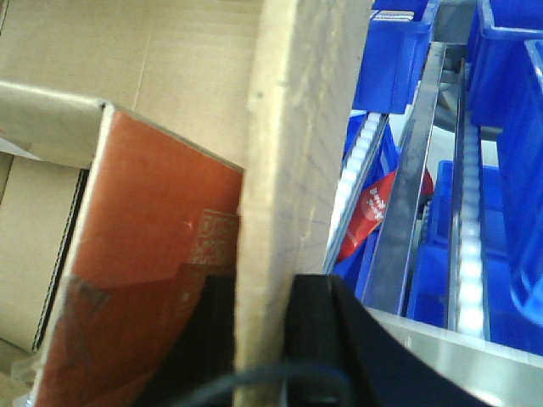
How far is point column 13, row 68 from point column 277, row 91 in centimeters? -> 34.3
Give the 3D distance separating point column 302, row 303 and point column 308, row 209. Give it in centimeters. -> 3.6
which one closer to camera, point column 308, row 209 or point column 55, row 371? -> point column 55, row 371
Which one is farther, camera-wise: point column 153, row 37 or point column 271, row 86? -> point column 153, row 37
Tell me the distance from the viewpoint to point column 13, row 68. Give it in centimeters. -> 34.1
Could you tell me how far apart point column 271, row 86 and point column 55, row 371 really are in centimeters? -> 8.4
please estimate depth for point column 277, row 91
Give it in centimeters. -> 7.9
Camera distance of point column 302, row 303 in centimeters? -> 9.7
